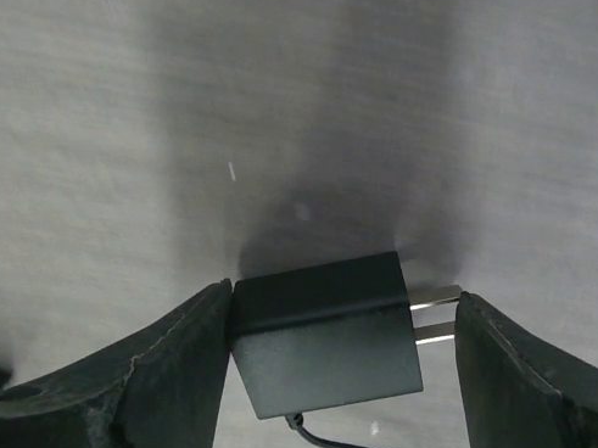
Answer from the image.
1. camera to the surface at x=548, y=184 distance pls
139 mm
2. Estimate depth: the surface at x=418, y=138.
136 mm
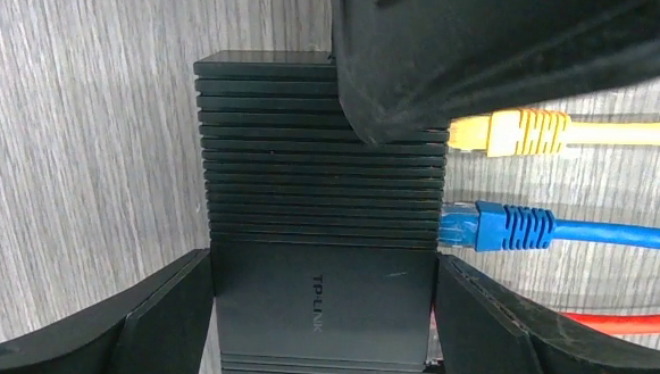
3. camera to the surface at x=226, y=298 distance pls
146 mm
4. Estimate depth: the surface at x=545, y=363.
72 mm
